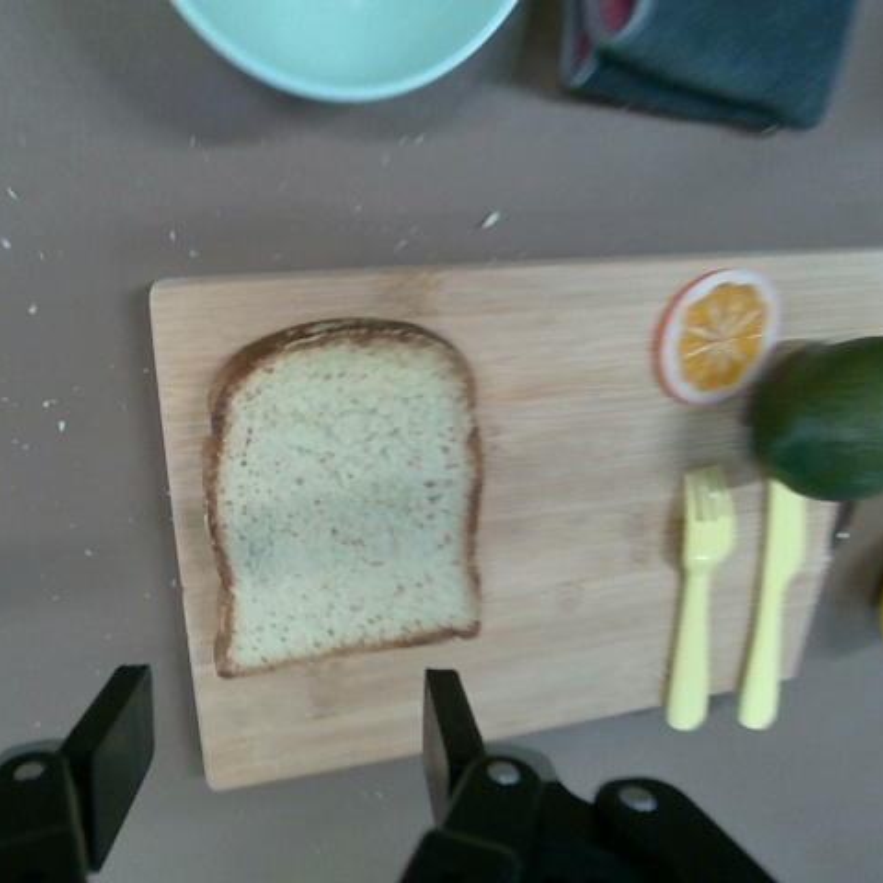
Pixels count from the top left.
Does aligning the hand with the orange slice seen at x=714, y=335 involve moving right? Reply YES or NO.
YES
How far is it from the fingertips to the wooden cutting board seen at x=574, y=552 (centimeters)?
Distance is 20.7 centimeters.
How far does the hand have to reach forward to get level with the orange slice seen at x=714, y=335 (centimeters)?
Close to 14.5 centimeters.
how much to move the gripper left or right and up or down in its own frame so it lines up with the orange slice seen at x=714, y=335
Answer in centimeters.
Move the gripper 17.1 centimeters right and 8.9 centimeters up.
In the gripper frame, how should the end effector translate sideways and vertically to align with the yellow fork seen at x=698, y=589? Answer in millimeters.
To line the gripper up with the yellow fork seen at x=698, y=589 in its own frame, it should move 190 millimeters right and 34 millimeters down.
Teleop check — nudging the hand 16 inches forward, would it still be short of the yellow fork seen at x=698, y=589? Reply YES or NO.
NO
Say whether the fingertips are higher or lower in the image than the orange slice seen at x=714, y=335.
The fingertips are lower in the image.
